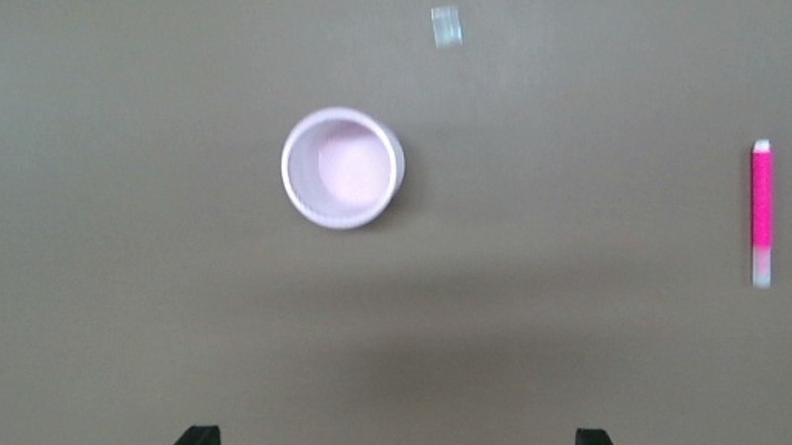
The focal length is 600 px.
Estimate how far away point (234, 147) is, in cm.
55.3
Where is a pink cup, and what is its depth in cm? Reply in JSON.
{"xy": [339, 167], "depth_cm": 54.5}
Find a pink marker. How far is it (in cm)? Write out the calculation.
Position in the image: (761, 215)
Edges: (761, 139), (761, 288)
Apparent size = 288 - 139 = 149 px
Real size: about 13.7 cm
Depth = focal length * real size / apparent size = 600 * 13.7 / 149 = 55.2 cm
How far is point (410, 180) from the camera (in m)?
0.551
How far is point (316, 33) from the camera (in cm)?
53.6
